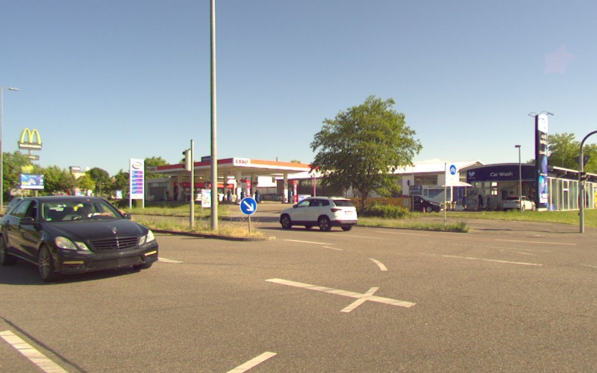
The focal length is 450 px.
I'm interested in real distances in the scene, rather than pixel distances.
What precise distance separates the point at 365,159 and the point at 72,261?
23456 mm

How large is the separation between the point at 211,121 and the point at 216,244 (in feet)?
16.0

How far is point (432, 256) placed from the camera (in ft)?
35.7

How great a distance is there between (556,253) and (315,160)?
2395cm

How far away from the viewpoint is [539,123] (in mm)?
33526

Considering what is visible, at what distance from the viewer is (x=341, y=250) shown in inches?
483

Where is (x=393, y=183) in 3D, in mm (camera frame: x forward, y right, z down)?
(32913, 7133, -200)

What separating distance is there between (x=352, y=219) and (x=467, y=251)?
7.38 meters

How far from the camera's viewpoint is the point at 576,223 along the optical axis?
87.5 feet

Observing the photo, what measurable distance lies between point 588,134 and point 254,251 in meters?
19.7

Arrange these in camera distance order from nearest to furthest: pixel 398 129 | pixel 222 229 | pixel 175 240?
pixel 175 240, pixel 222 229, pixel 398 129

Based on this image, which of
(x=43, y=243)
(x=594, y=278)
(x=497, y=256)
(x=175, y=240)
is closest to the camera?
(x=594, y=278)

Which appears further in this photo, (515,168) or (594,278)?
(515,168)

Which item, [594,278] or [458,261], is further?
[458,261]

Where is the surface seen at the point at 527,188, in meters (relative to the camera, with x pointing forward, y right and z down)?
(44.16, 23.53, 0.21)

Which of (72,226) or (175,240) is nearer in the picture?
(72,226)

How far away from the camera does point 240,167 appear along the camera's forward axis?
194 feet

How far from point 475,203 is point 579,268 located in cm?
3287

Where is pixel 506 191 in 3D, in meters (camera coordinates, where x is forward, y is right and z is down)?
(45.97, 22.10, 0.55)

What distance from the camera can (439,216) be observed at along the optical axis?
3311cm

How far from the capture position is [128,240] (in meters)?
9.43

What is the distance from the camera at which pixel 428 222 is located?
28.9m

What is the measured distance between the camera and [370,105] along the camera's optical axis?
103 ft
